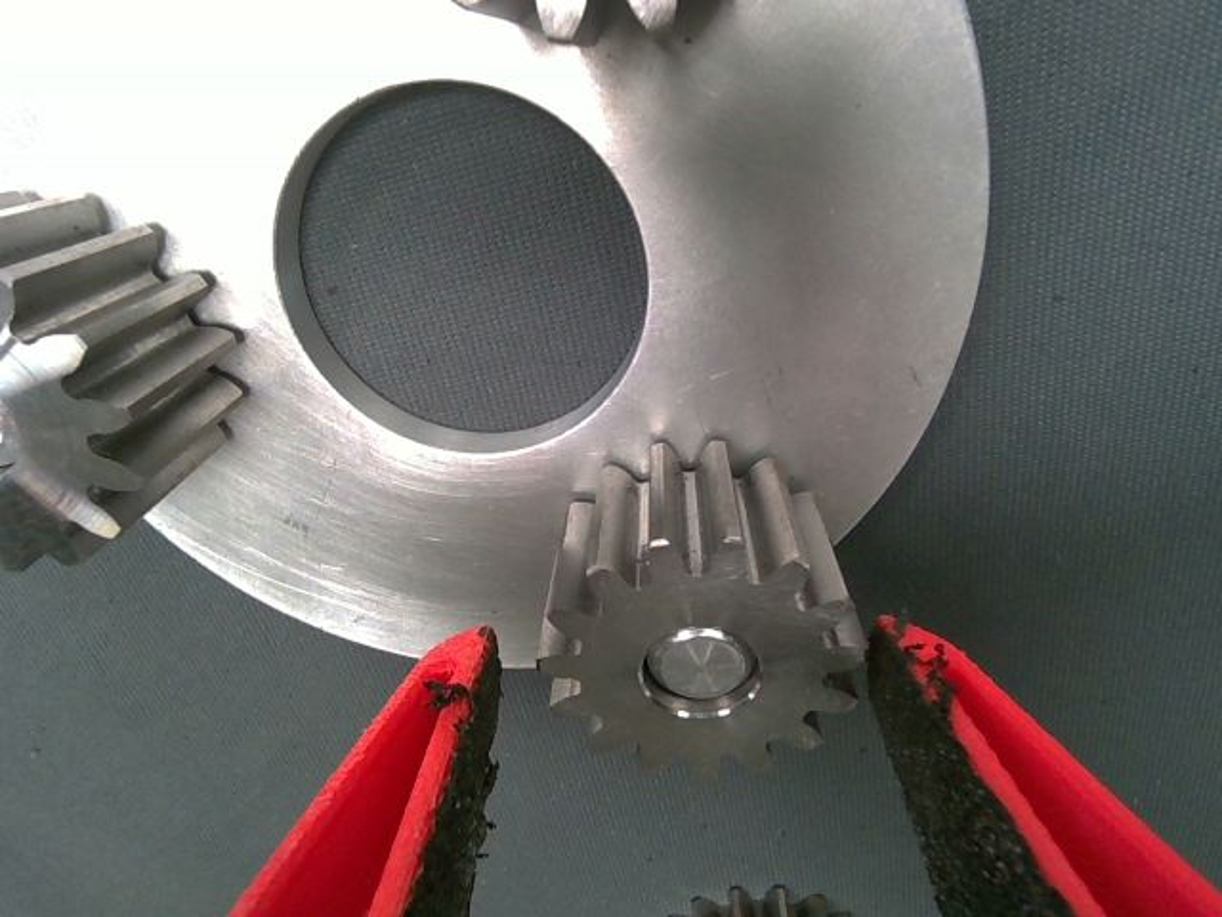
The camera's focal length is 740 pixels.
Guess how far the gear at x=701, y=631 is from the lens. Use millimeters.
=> roughly 88 millimeters
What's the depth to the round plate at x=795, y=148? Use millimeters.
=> roughly 89 millimeters
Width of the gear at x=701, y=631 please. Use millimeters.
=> roughly 36 millimeters
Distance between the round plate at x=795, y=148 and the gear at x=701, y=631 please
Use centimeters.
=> roughly 6.0 centimeters
